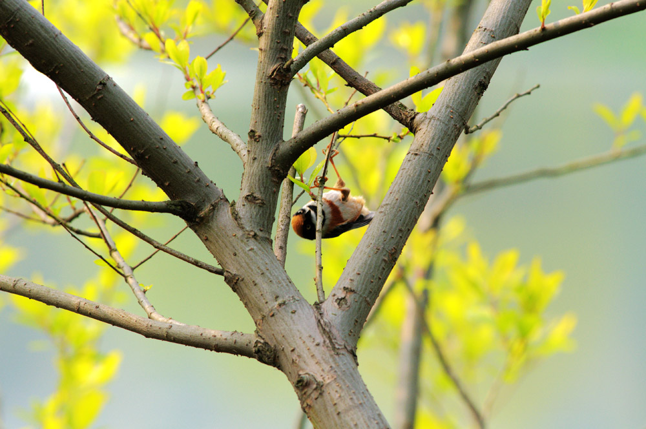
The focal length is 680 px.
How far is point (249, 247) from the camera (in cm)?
49.5
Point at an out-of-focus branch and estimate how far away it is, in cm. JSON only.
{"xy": [287, 196], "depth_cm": 58.3}
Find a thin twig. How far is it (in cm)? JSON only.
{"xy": [320, 224], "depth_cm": 53.3}
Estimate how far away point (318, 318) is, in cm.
47.6
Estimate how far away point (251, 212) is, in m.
0.509
